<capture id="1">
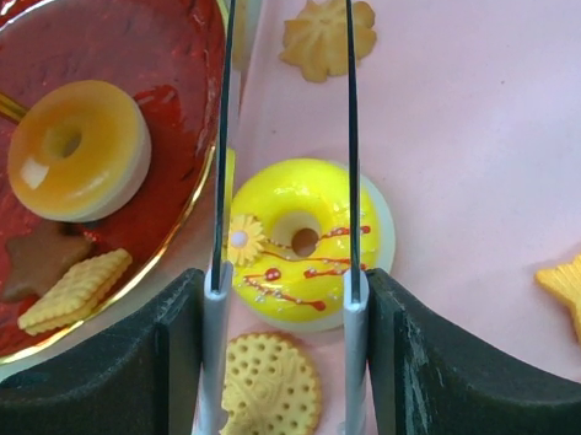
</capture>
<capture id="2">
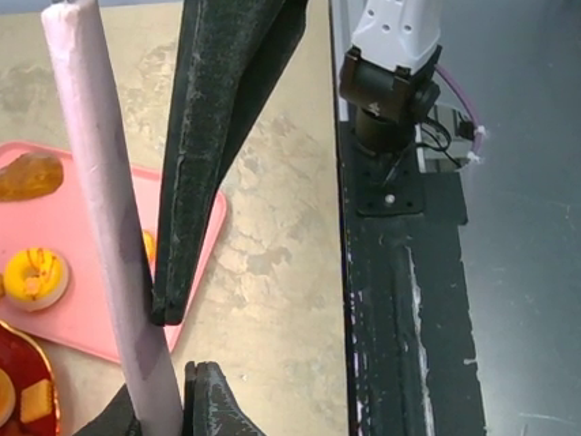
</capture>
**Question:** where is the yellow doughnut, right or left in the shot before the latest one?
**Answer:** left

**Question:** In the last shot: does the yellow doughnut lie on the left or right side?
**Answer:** left

